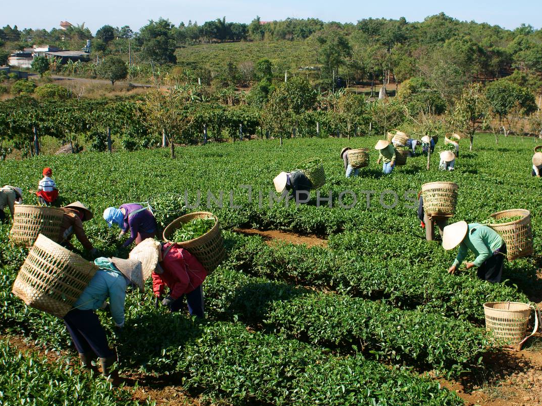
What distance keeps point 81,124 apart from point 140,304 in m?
21.9

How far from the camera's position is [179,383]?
558 cm

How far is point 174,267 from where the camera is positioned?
586cm

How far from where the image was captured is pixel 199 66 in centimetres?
6596

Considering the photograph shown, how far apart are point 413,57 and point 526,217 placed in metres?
70.3

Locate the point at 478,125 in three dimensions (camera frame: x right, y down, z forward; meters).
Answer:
(10.43, -3.90, 23.69)

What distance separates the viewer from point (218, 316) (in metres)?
6.80

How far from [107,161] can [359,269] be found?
13460 mm

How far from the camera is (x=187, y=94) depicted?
70.2 ft

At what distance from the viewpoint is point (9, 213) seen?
409 inches

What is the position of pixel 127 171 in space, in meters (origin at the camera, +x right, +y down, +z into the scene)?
(-4.67, -1.05, 16.12)

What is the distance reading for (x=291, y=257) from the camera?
8045 millimetres

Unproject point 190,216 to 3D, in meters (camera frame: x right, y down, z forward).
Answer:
(-1.22, 0.20, 7.42)

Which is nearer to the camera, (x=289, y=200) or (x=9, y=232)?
(x=9, y=232)

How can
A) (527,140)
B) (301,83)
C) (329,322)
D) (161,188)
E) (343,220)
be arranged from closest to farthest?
1. (329,322)
2. (343,220)
3. (161,188)
4. (527,140)
5. (301,83)

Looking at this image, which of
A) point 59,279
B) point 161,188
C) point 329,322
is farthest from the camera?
point 161,188

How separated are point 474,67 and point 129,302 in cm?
6564

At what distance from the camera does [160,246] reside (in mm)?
5762

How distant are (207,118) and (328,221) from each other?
20.8 m

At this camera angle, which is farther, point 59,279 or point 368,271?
point 368,271

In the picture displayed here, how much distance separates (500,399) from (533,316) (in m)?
2.10

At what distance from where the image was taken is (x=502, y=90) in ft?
141
